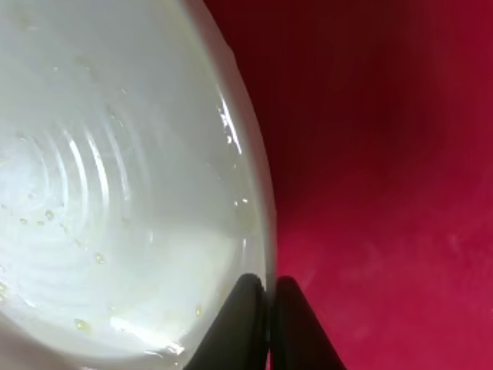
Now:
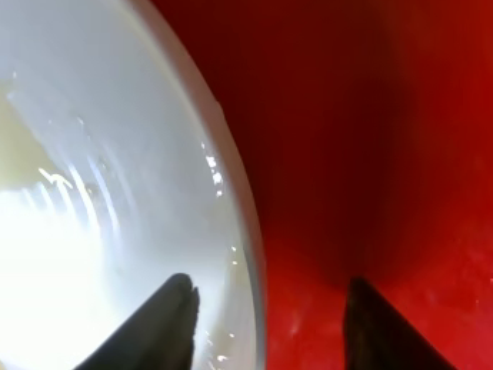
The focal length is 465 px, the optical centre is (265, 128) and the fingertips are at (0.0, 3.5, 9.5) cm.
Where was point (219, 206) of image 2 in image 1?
[232, 147]
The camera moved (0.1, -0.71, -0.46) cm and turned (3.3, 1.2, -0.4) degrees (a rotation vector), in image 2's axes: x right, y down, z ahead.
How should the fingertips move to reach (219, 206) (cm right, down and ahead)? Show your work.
Match in image 1: (232, 147)
Lens distortion: small
With the camera's turn undone = (232, 147) rotated by (-3.3, -1.2, 0.4) degrees = (222, 174)
Parallax in y = 174 - 206 = -32 px
Pixels from centre = 174 - 128 = 46 px
Depth = (focal length * move down - pixels from centre * move ahead) / parallax = (465 * (-0.71) - 46 * (-0.46)) / (-32) = (-330.15 - (-21.16)) / (-32) = -308.99 / (-32) = 9.7 cm
Right of the camera = (x - centre x) * depth / focal length = (219 - 265) * 9.7 / 465 = -1.0 cm
Down from the camera = (y - centre y) * depth / focal length = (206 - 128) * 9.7 / 465 = 1.6 cm
From the fingertips = (right, down, depth) - fingertips = (-1.0, 1.6, 9.7) - (0.0, 3.5, 9.5) = (-1.0, -1.9, 0.2) cm
Would the fingertips close on that exact spot? maybe
